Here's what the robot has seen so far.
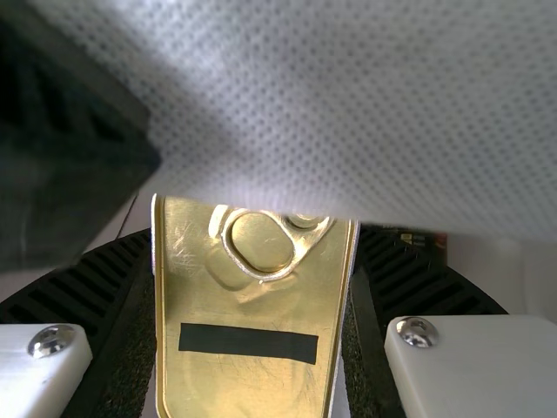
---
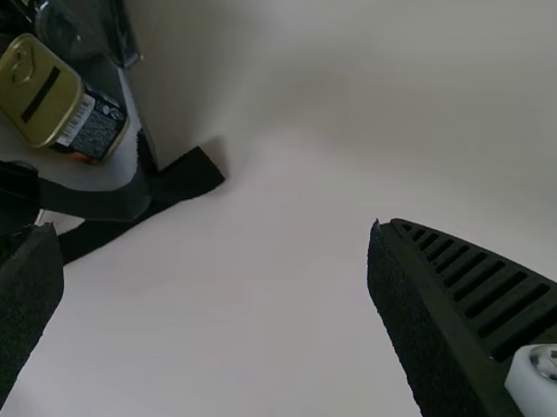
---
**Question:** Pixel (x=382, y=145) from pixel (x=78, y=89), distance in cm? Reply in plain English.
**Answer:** That's roughly 19.2 centimeters.

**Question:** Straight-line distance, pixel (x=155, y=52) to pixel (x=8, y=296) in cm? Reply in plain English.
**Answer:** roughly 26.8 centimeters

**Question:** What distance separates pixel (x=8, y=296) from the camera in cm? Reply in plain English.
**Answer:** Roughly 8.4 centimeters from the viewpoint.

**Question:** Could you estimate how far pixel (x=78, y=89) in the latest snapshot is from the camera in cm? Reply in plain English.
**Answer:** It's roughly 27.9 centimeters from the lens.

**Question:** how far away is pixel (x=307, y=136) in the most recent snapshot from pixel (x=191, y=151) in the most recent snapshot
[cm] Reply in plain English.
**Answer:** Best guess: 7.2 centimeters.

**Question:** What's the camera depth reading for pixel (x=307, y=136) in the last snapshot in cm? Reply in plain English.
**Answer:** The camera is 25.4 centimeters from pixel (x=307, y=136) in the last snapshot.

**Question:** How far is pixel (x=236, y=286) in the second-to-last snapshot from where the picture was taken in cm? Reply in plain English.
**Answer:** Depth: 9.5 centimeters.

